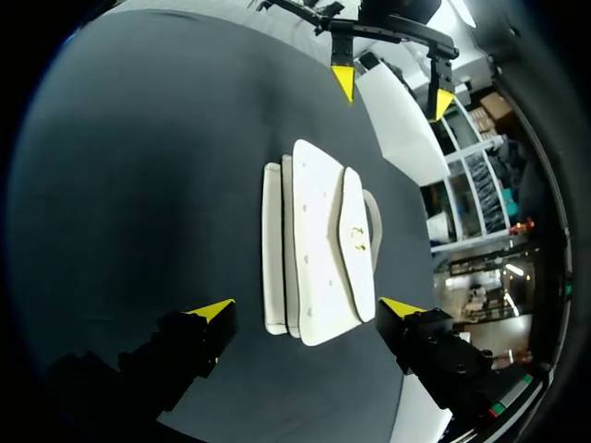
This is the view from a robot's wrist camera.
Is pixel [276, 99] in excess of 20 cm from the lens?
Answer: yes
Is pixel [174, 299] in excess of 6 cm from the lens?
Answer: yes
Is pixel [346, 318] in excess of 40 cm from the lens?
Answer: no
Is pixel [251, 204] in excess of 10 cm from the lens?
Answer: yes
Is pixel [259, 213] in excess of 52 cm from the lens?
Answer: no
